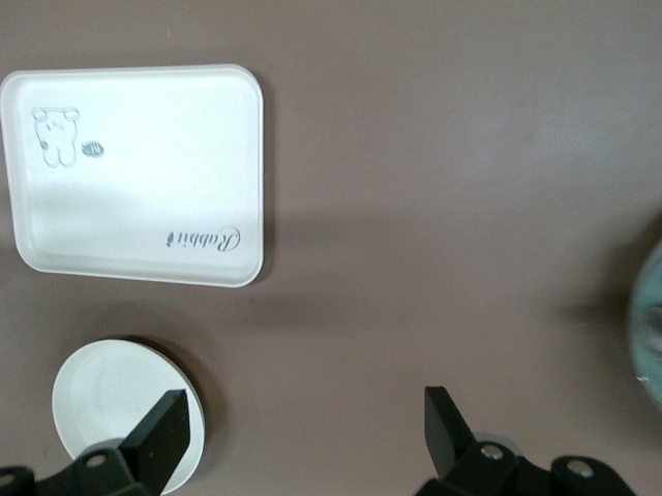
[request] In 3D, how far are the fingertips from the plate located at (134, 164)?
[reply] 36.5 cm.
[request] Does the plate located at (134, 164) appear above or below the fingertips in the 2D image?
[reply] Above.
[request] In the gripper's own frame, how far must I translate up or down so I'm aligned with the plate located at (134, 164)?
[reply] Up: 11.9 cm.
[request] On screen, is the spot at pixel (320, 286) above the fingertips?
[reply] Yes.
